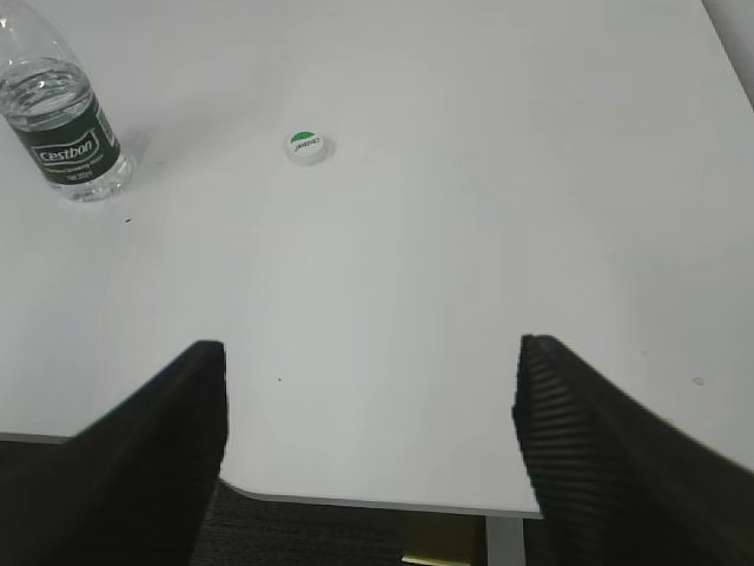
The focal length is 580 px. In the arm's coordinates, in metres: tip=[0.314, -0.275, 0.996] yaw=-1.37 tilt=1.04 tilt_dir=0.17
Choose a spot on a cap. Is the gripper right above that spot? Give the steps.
Cap: pixel (308, 146)
Going straight down, the gripper lands at: (352, 559)
Gap right in the picture ≈ -0.038 m
Gap up in the picture ≈ 0.307 m
Picture right, in the arm's axes = (cos(yaw), sin(yaw)) = (cos(-1.37), sin(-1.37)) = (0.199, -0.980)
Picture up, in the arm's axes = (-sin(yaw), cos(yaw)) = (0.980, 0.199)
Move = gap right × picture right + gap up × picture up = -0.038 × (0.199, -0.980) + 0.307 × (0.980, 0.199) = (0.293, 0.098) m
Goal = tip + move = (0.314, -0.275) + (0.293, 0.098) = (0.607, -0.177) m
Distance to move = √(0.293² + 0.098²) = 0.309 m
Lined up (within 0.02 m)? 0.309 ≥ 0.02, so no
